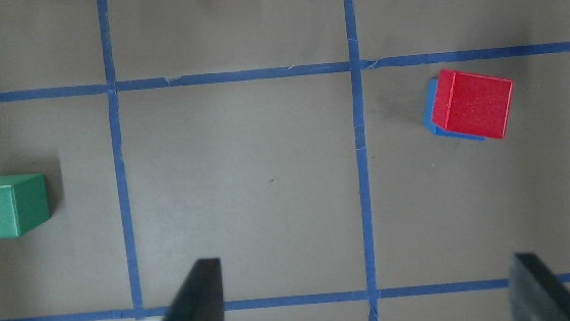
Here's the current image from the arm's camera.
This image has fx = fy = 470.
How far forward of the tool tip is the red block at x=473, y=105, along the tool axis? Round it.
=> About 0.22 meters.
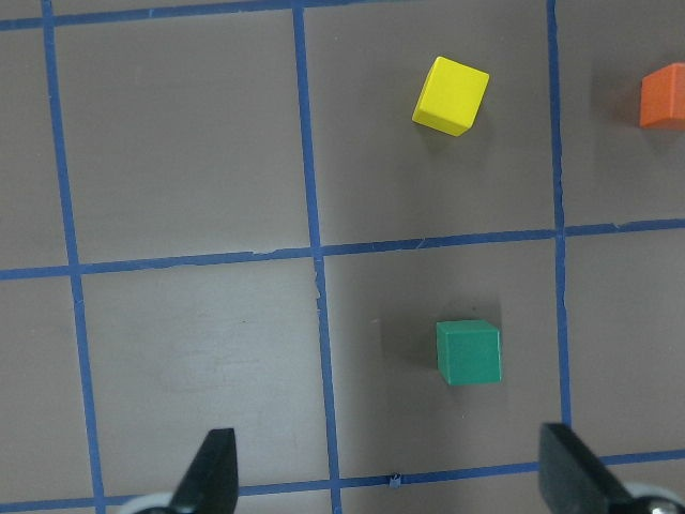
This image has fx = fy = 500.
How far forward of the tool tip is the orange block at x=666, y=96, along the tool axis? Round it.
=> About 0.30 meters.
